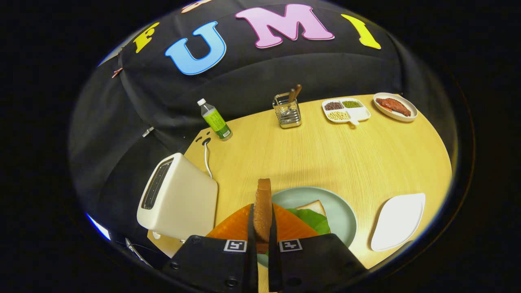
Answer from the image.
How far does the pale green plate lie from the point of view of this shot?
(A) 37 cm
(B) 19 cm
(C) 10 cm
(B) 19 cm
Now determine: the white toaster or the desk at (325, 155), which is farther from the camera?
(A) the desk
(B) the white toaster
(A) the desk
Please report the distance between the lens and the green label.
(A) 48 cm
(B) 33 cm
(A) 48 cm
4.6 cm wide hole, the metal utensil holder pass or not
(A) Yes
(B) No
(B) No
